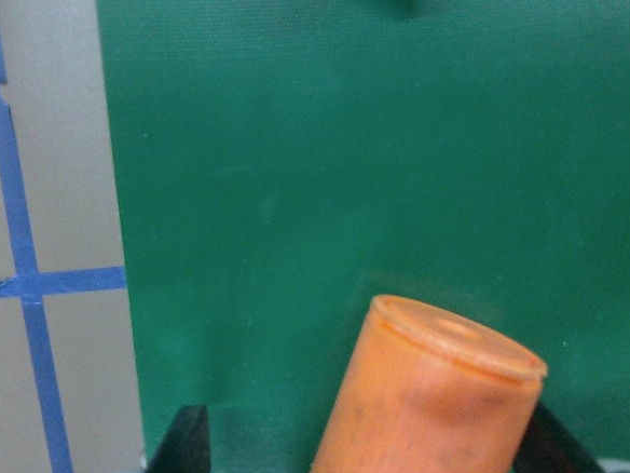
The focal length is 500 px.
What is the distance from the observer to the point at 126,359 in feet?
0.746

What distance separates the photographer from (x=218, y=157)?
0.144 metres

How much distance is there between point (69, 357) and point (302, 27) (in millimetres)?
180

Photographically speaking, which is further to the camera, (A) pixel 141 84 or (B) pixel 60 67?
(B) pixel 60 67

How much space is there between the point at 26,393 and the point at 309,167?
0.182m

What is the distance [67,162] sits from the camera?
21.8 cm

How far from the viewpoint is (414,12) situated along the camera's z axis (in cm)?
13.8

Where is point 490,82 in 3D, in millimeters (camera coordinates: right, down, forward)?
(49, -43, 139)

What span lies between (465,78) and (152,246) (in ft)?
0.333

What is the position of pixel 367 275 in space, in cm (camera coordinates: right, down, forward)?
(1.5, 1.2, 14.7)

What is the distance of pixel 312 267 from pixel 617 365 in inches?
3.70

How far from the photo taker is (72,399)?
9.08 inches

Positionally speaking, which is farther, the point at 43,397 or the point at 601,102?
the point at 43,397

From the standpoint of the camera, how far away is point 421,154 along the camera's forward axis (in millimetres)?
142

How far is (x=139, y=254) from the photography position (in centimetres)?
14.8

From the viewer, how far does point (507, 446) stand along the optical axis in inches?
4.85

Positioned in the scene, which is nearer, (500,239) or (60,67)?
(500,239)

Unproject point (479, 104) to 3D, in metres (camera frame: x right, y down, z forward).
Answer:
(0.046, -0.037, 0.140)

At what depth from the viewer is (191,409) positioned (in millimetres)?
142

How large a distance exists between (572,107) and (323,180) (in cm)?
7.2

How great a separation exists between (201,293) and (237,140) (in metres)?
0.046
